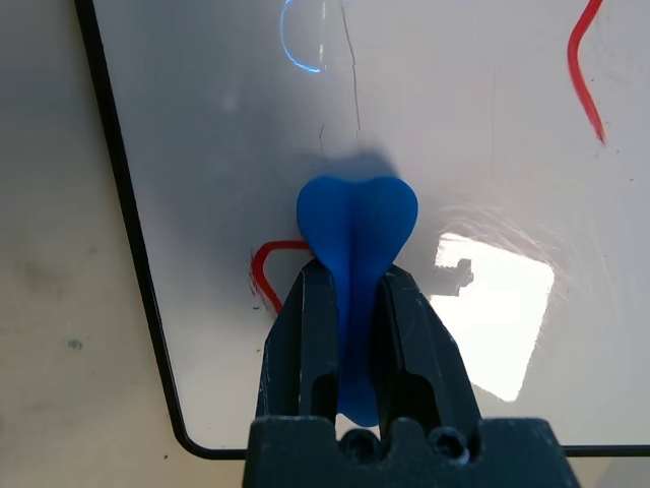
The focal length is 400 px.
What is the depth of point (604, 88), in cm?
12.4
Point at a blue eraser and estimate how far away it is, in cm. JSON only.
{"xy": [355, 224], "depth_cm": 11.2}
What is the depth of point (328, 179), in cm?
12.0
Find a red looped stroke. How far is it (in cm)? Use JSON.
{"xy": [590, 111], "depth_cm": 12.6}
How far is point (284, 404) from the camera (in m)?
0.07
